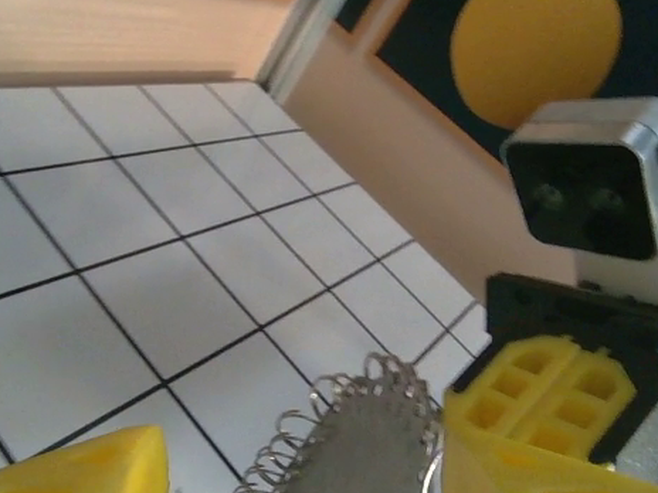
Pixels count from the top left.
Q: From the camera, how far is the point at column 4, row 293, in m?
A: The camera is 0.333 metres from the point at column 4, row 293.
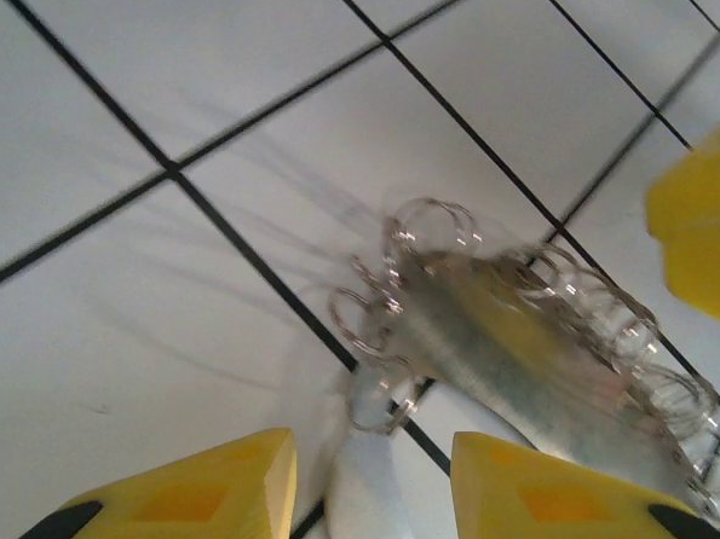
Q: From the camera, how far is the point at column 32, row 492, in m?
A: The camera is 0.109 metres from the point at column 32, row 492.
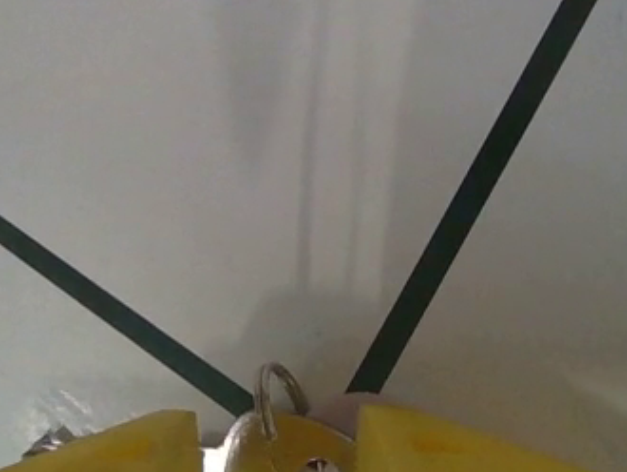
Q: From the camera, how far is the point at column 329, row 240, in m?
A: The camera is 0.105 metres from the point at column 329, row 240.
